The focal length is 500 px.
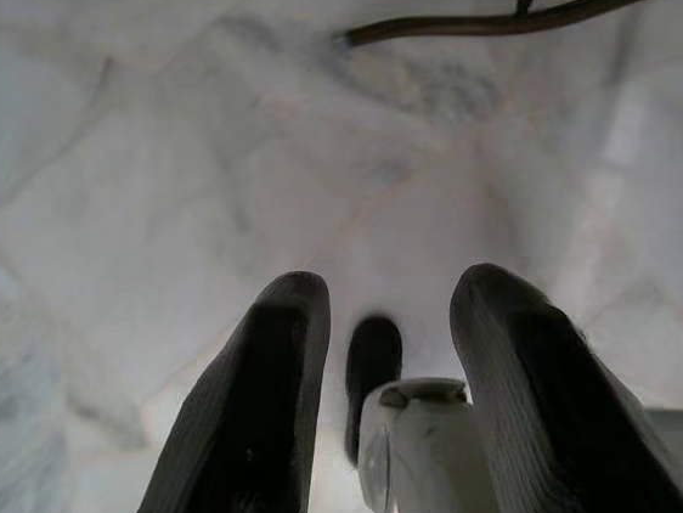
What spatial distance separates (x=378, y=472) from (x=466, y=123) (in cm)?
48.3

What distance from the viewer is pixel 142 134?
2.163ft

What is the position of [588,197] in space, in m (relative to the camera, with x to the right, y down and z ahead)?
(0.333, -0.080, 0.658)

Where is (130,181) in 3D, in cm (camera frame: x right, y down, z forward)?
(-27.6, -9.9, 65.8)

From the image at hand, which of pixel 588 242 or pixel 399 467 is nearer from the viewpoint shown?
pixel 399 467

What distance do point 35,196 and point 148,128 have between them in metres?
0.17

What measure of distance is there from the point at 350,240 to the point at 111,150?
33.6 cm

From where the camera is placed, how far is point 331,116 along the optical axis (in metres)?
0.66

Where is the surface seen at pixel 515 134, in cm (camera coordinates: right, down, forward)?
(23.4, -16.5, 65.9)

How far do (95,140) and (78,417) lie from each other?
363 millimetres

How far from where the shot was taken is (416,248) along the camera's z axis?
65.2 cm

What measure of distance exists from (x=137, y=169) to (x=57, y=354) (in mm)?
262

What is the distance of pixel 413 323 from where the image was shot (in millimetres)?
649

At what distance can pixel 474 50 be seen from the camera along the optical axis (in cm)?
66.1

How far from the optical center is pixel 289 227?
2.149 ft

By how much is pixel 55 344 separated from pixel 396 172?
0.50 m

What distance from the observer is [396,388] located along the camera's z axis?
0.36 m

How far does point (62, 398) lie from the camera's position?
0.66m

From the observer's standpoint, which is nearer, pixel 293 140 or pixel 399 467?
pixel 399 467

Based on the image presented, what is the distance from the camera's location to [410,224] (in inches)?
25.72
